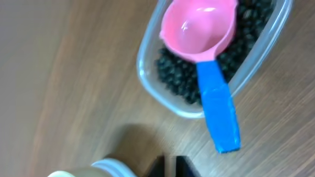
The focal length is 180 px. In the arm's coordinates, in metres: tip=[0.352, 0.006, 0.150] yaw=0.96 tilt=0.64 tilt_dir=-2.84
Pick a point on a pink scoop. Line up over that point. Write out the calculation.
Pink scoop: at (199, 27)
Going straight down, the gripper lands at: (213, 135)
Error right in the image ≈ -0.030 m
Error up in the image ≈ 0.108 m
Image right, in the arm's axes = (cos(yaw), sin(yaw)) = (cos(0.96), sin(0.96)) = (0.574, 0.819)
Image up, in the arm's axes = (-sin(yaw), cos(yaw)) = (-0.819, 0.574)
Move = error right × image right + error up × image up = -0.030 × (0.574, 0.819) + 0.108 × (-0.819, 0.574) = (-0.106, 0.037) m
New position = tip + move = (0.352, 0.006) + (-0.106, 0.037) = (0.246, 0.043) m
Length of the move = √((-0.106)² + 0.037²) = 0.112 m
Lined up to begin with (within 0.02 m)? 0.112 ≥ 0.02, so no
